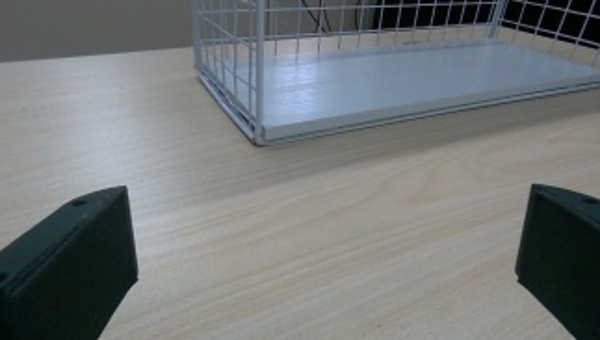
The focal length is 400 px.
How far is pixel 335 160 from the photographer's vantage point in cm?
26.9

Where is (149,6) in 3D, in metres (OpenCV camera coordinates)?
(-0.548, -0.594, 1.450)

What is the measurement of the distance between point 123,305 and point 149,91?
0.772 ft

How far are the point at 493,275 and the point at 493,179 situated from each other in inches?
3.62

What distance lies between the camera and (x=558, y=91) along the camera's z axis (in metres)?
0.40

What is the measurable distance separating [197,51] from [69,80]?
120mm

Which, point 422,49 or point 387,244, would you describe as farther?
point 422,49

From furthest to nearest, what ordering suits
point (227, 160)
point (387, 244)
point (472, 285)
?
point (227, 160), point (387, 244), point (472, 285)

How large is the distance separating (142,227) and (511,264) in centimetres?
18.1

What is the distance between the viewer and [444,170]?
26.6cm

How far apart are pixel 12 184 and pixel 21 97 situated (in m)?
0.14

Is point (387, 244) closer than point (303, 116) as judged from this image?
Yes

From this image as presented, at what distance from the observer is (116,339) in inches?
5.81

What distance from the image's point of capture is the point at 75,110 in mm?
311

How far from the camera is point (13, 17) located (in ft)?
4.24

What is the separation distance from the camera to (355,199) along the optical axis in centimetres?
23.2

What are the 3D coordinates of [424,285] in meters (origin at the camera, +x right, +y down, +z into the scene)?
(0.055, 0.051, 0.179)

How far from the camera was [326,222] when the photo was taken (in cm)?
21.3

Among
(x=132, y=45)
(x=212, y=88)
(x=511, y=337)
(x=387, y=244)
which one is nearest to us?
(x=511, y=337)

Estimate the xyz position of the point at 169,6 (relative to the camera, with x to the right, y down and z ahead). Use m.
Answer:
(-0.483, -0.606, 1.481)

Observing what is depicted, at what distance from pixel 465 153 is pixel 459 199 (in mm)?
62

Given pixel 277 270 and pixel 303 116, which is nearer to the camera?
pixel 277 270

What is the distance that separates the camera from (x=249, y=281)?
175mm
